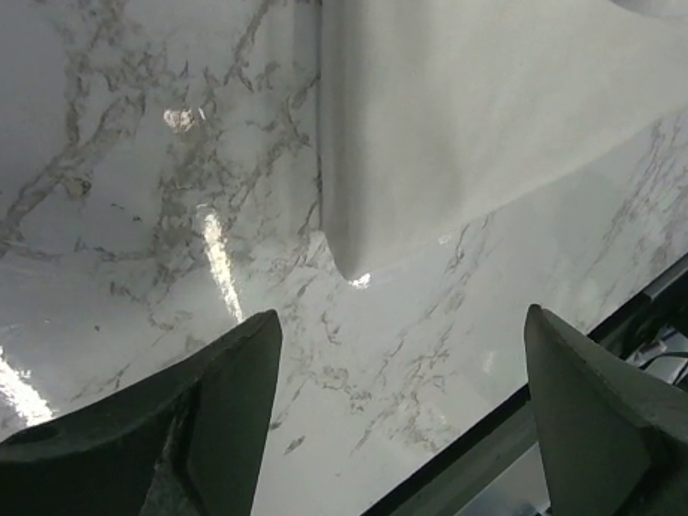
depth from camera for pixel (x=530, y=275)
Tell me briefly.
The z-distance from the camera to pixel (x=530, y=275) is 0.304 meters.
Please report the distance between the lens and pixel (x=497, y=112). Tell me briefly.
Seen from the camera, pixel (x=497, y=112) lies at a depth of 0.168 meters.
Depth estimate for pixel (x=326, y=242), please. Tell me briefly.
The estimated depth of pixel (x=326, y=242) from the camera is 0.183 meters.
Which is the closer of the two, pixel (x=378, y=476) or pixel (x=17, y=29)? Tell me briefly.
Looking at pixel (x=378, y=476) and pixel (x=17, y=29), what sits nearer the lens is pixel (x=17, y=29).
